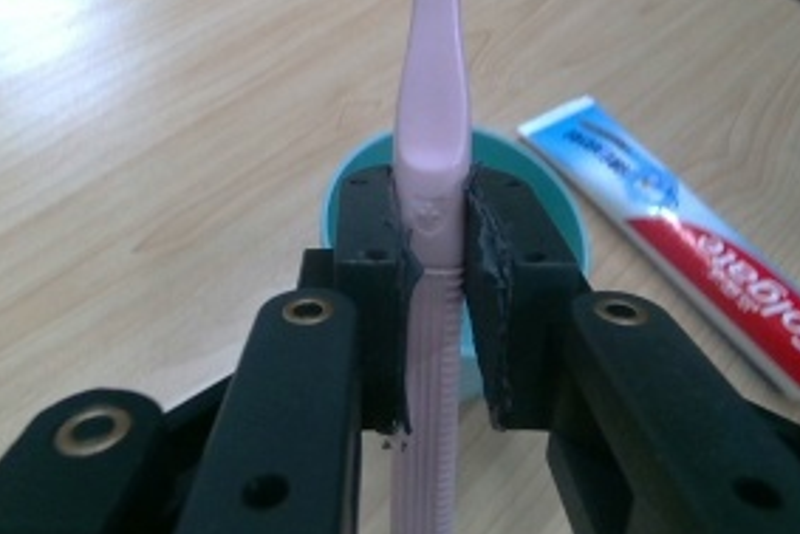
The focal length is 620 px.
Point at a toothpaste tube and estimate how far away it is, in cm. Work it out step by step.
Position in the image: (775, 323)
Edges: (673, 279), (723, 225)
Size in pixels = √((723 - 673)² + (279 - 225)²) = 74 px
True size ≈ 3.5 cm
Distance = focal length · true size / size in pixels = 620 · 3.5 / 74 = 29.3 cm
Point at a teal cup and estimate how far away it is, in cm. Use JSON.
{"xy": [501, 151], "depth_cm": 21.7}
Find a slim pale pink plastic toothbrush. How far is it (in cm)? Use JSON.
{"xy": [433, 137], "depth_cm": 9.2}
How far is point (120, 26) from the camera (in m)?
0.361
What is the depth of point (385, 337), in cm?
8.1
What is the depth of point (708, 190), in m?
0.351
